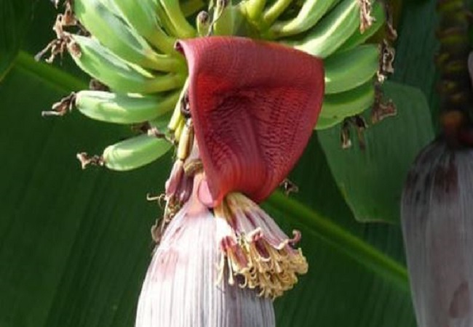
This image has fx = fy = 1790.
Operator: How far into the scene is the dried flower remnant at <257, 248>, counting from the camera?
1: 278 cm 2: 162 cm
Robot: 2
Operator: How far apart are the green banana at <117, 68> and the dried flower remnant at <257, 248> in real space, point to point?
1: 91 cm 2: 60 cm 3: 39 cm 4: 26 cm
Robot: 4
Operator: In this picture, how far from the camera is the red bract at <250, 111>?
1: 250 cm 2: 171 cm
Robot: 2
